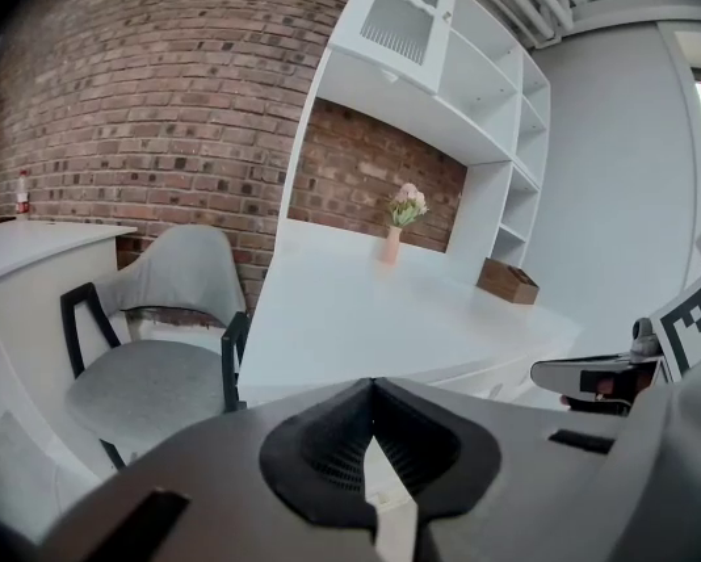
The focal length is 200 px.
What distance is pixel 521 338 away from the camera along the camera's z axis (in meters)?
0.265

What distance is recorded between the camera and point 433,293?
16.79 inches

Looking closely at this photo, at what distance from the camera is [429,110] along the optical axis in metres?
0.459

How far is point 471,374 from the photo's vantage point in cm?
18.2

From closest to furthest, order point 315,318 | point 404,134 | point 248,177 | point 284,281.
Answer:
point 315,318
point 284,281
point 248,177
point 404,134

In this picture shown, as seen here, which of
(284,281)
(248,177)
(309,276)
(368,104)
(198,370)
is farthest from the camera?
(248,177)

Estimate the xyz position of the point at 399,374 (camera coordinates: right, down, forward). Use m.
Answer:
(0.039, 0.076, 0.147)

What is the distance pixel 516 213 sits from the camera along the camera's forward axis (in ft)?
2.433

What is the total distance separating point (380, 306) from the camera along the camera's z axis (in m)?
0.282

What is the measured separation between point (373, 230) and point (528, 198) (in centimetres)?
75.7

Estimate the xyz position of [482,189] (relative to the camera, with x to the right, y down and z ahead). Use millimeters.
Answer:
(531, -377, 667)

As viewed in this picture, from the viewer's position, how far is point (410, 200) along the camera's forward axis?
0.644m

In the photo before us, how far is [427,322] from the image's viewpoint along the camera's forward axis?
0.851 feet

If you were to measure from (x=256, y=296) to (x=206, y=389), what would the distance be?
0.408 m

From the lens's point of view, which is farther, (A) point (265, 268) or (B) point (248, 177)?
(A) point (265, 268)

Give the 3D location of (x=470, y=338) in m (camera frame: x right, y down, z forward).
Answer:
(0.161, 0.078, 0.234)

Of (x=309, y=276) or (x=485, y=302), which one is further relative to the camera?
(x=485, y=302)

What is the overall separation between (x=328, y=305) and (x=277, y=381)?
13.8 centimetres

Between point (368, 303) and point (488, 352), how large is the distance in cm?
17.3

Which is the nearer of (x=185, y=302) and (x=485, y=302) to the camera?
(x=485, y=302)

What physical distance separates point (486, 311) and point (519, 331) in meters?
0.088

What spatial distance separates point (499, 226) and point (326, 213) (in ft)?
2.142

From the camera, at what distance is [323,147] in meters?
0.640
